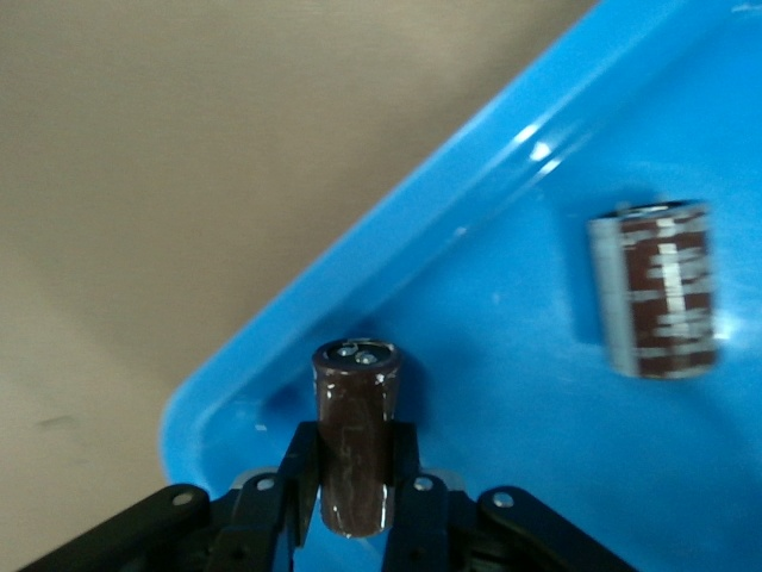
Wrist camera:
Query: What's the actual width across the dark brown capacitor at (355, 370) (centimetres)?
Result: Around 2.3 centimetres across.
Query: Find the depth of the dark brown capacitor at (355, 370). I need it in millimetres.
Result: Maybe 141 millimetres.
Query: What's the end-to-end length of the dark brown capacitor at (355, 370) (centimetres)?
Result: Around 6.6 centimetres, longest side.
